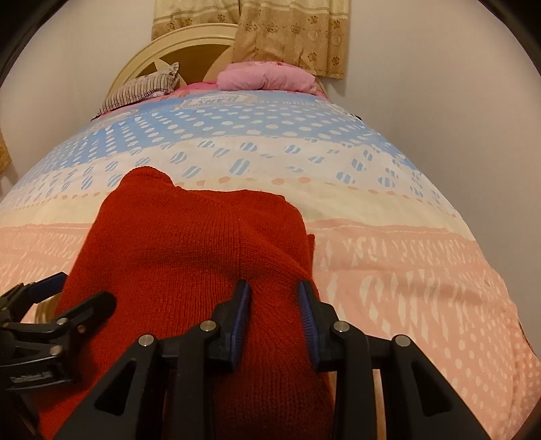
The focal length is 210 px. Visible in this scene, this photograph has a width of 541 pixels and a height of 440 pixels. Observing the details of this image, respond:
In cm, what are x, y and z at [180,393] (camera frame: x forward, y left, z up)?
(4.1, 2.6, -4.5)

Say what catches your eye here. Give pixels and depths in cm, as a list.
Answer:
- bedspread [405,257]: 17.6 cm
- garment [189,244]: 12.3 cm

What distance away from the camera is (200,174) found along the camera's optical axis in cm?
25.9

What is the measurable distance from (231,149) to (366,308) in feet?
0.967

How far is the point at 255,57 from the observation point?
1.099m

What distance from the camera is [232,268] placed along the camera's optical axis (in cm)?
12.0

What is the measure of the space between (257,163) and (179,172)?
0.112 meters

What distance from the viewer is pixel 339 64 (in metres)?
1.154

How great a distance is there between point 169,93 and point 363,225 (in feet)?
4.790

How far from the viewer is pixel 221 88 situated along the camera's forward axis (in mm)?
882

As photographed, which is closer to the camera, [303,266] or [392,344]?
[392,344]

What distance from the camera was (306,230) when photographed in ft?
0.638

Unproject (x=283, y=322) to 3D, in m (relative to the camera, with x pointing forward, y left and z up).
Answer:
(0.098, -0.005, -0.045)

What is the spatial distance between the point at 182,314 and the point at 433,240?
27.5 centimetres

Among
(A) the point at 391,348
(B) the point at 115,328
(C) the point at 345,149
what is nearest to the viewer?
(A) the point at 391,348

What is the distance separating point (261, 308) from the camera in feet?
0.341

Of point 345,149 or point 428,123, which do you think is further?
point 428,123

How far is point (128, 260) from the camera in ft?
0.375
